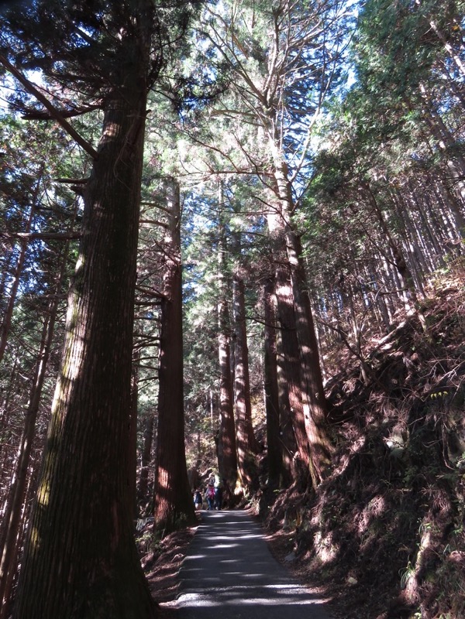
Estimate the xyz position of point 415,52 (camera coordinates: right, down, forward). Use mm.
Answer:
(3254, -4575, 6883)

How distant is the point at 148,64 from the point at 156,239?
8688mm

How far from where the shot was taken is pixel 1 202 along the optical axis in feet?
28.6

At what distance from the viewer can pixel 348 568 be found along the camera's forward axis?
5500 mm

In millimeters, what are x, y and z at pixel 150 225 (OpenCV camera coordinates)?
(-3011, -3096, 14273)

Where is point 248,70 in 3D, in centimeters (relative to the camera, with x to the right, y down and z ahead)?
(48, -721, 1165)

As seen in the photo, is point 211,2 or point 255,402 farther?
point 255,402

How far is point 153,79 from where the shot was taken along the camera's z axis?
5.95 meters

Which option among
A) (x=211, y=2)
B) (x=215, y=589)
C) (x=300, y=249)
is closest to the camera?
(x=215, y=589)

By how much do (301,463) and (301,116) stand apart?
40.1 ft

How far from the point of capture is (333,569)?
5.75 metres

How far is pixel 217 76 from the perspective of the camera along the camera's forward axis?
7.34 m

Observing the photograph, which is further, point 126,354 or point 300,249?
point 300,249

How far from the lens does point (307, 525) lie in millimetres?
7414

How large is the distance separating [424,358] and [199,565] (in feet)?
17.6

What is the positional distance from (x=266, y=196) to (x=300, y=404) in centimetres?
612

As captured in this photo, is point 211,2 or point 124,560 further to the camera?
point 211,2

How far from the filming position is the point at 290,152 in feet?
44.3

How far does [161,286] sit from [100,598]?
10.6 m

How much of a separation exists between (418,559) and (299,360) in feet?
23.0

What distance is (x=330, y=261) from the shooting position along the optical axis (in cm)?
848

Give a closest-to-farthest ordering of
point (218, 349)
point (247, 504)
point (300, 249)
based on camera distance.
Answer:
1. point (300, 249)
2. point (247, 504)
3. point (218, 349)

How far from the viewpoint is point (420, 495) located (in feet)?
15.9
